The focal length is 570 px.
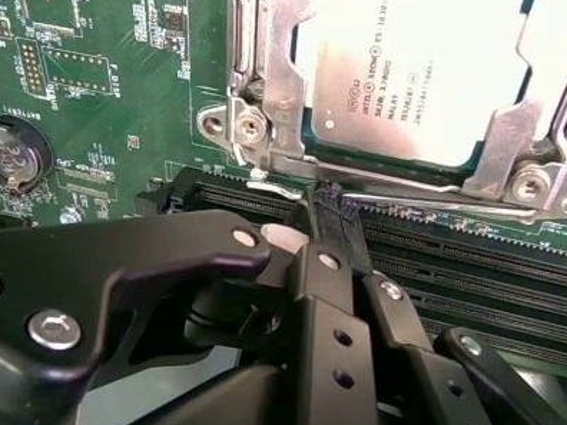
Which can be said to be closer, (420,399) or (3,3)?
(420,399)

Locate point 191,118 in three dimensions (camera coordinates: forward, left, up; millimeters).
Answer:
(157, 25, 26)

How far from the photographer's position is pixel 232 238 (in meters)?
0.110

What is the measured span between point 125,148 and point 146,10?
1.68 inches

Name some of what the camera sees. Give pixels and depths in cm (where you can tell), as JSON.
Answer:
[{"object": "thin wire locking lever", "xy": [413, 206]}, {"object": "cpu cover", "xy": [514, 135], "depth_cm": 12.7}]

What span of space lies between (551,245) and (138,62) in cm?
11.9

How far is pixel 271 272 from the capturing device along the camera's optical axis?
0.113 metres

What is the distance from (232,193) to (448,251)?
0.203 ft

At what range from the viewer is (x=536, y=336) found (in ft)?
0.534

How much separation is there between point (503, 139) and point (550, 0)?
3.0 centimetres

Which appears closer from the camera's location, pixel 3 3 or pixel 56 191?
pixel 3 3

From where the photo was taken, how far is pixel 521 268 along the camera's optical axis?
0.496ft

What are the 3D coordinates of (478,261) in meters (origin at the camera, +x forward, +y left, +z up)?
(0.154, -0.053, -0.013)

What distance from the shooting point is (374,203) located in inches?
6.08

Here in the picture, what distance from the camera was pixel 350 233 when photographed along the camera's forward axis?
0.139 meters

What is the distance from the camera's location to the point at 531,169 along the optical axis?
0.131 m

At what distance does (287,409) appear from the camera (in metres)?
0.078
